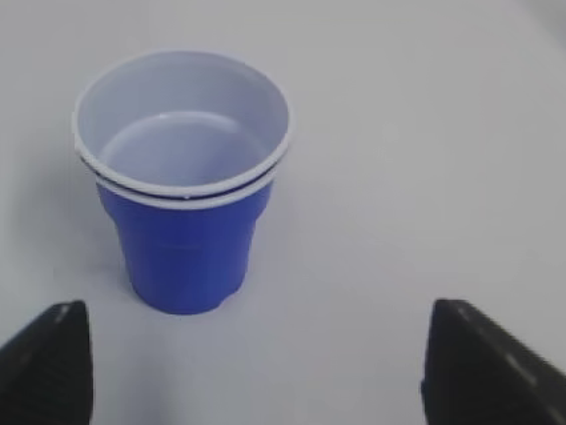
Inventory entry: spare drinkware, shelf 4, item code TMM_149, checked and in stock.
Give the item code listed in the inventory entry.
TMM_149

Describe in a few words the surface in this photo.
A plain, pale grey surface

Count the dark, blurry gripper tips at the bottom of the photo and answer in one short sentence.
There are two dark gripper tips.

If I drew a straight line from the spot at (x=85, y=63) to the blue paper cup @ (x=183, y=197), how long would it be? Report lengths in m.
It's about 0.204 metres.

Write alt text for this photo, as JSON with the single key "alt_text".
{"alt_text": "An empty blue cup with a white interior standing upright on a plain surface"}

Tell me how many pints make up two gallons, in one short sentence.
Two gallons make 16 pints.

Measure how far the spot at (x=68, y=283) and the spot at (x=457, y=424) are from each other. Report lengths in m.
They're about 0.199 metres apart.

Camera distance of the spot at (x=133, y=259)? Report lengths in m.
Its depth is about 0.241 metres.

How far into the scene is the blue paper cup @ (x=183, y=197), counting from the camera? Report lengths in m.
About 0.192 metres.

